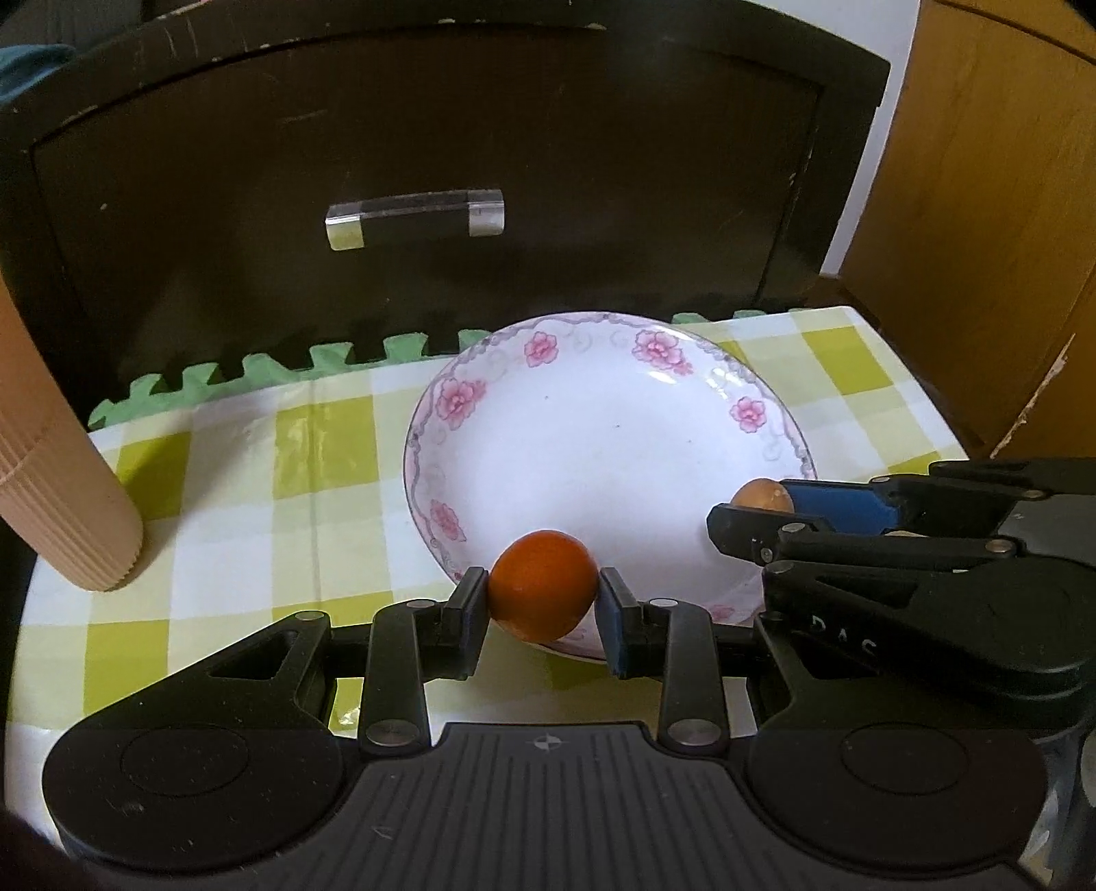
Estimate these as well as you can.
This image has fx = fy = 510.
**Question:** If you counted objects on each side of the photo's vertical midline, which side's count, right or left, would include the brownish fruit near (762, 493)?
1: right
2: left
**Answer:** 1

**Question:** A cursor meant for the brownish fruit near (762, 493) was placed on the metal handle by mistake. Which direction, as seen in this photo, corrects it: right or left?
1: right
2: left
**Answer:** 1

